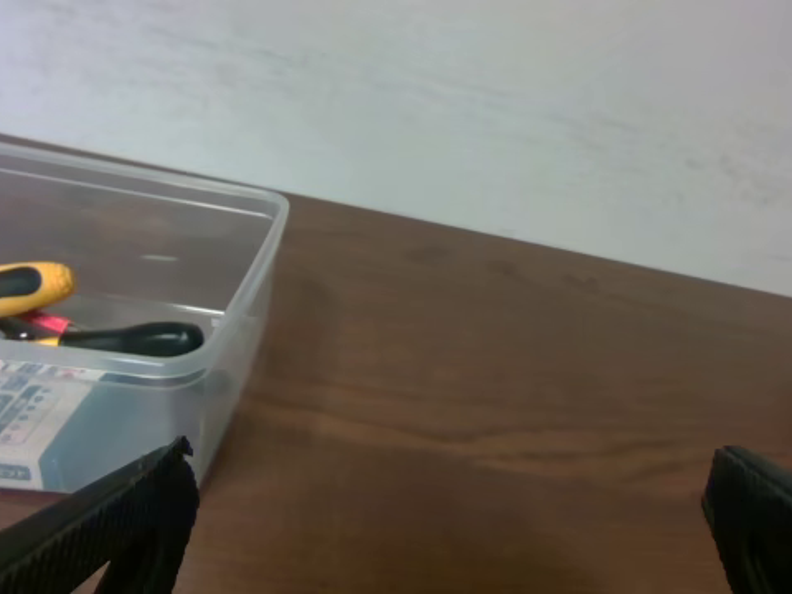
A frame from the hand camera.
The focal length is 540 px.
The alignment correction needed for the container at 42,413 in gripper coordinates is 20.0 cm left and 9.1 cm down.
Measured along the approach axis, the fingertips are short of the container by 14.1 cm.
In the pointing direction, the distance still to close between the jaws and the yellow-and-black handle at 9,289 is 20.4 cm.
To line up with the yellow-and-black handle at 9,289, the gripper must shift left.
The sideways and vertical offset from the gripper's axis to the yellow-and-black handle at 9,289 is 25.2 cm left and 5.2 cm down.
